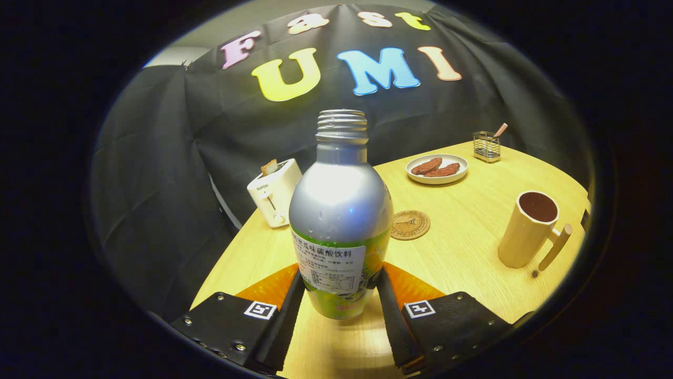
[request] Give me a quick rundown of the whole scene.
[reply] Fisheye view of a light wooden table against black fabric with colorful letters on it. A gripper is around a silver and green bottle in the foreground. Behind it are a white toaster, a round coaster, a plate of brown food, a small wire basket and a wooden mug.
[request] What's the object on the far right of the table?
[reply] It's a light wooden mug with a handle and a dark reddish-brown inside.
[request] Estimate how far from the lens the point at (380, 111) is. Reply in plain English.
[reply] The depth is 63.7 cm.
[request] What's the camera depth reading for the point at (196, 186)? Reply in plain English.
[reply] It's about 60.1 cm away.
[request] Order the silver bottle near (340, 210) and the white toaster near (274, 192) by distance to the camera: which is closest? Reply in plain English.
[reply] The silver bottle is nearer the lens.
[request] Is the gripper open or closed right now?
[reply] It's closed around an object, with a finger on each side of it.
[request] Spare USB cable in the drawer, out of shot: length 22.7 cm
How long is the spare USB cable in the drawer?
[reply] 22.7 cm
[request] Depth of the wooden table near (462, 263) from the viewer? Reply in plain English.
[reply] It's about 19.4 cm away.
